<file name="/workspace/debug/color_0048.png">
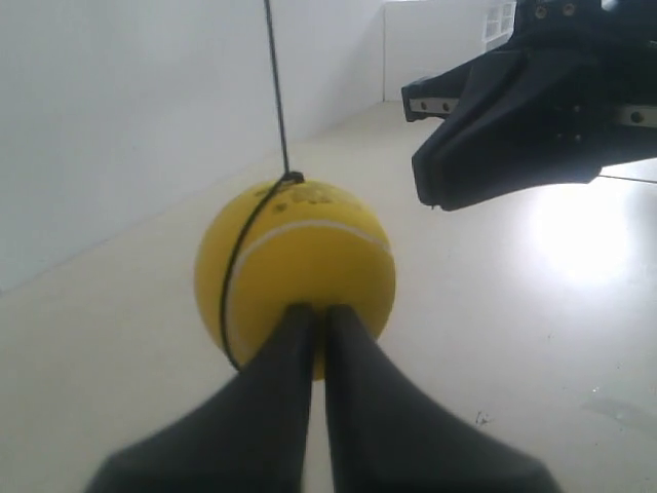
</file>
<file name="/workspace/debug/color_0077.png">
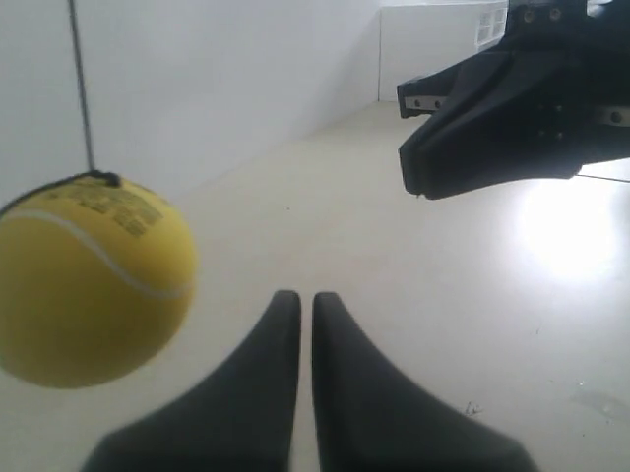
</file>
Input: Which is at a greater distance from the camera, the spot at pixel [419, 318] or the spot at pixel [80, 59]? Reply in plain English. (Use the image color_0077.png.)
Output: That would be the spot at pixel [80, 59].
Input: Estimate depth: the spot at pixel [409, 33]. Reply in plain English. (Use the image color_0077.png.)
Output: 110.4 cm from the camera.
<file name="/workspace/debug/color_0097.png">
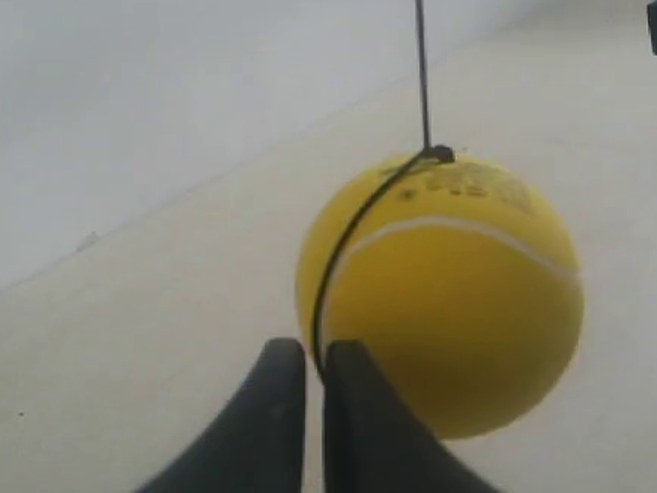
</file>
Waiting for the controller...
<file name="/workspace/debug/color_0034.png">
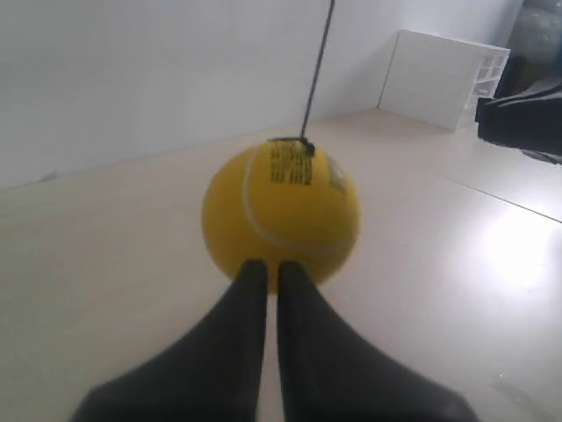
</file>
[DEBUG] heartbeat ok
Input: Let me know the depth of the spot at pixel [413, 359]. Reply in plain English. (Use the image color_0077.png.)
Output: Close to 39.2 cm.
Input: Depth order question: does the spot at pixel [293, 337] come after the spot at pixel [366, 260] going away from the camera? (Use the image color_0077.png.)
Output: No
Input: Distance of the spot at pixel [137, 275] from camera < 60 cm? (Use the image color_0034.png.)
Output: Yes
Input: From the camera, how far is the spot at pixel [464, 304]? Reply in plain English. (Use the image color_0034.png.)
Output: Depth: 47.1 cm.
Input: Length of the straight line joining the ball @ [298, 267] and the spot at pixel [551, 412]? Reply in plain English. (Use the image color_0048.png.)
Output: It's about 29.7 cm.
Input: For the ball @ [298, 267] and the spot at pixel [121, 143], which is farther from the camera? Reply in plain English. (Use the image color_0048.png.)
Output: Looks like the spot at pixel [121, 143].
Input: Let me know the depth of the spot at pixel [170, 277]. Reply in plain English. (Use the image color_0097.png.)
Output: Estimated at 56.1 cm.
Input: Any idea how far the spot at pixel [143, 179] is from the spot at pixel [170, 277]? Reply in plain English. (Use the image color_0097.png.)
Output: That's roughly 12.1 cm.
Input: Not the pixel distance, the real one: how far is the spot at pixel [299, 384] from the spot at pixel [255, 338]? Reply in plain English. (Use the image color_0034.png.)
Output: I get 1.4 cm.
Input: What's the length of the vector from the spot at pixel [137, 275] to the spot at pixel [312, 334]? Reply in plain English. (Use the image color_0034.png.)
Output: I get 39.2 cm.
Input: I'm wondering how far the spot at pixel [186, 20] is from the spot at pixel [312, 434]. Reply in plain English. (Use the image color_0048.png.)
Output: My estimate is 53.9 cm.
